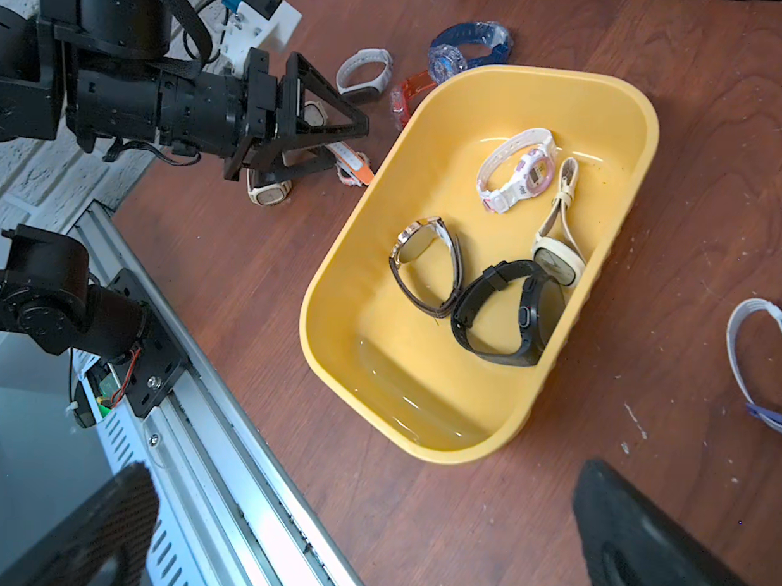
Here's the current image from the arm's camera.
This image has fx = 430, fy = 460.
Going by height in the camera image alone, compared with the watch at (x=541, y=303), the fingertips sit lower.
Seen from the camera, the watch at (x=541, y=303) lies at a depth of 24.9 cm.
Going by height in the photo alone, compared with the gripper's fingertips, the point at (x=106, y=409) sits higher.
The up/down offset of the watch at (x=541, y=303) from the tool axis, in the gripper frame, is 5.1 cm down.
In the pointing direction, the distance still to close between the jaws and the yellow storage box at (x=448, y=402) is 15.0 cm.
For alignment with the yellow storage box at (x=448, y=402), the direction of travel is right.
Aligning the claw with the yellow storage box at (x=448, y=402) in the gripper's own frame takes 5.1 cm to the right and 12.8 cm down.
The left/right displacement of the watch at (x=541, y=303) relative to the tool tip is 9.8 cm to the right.
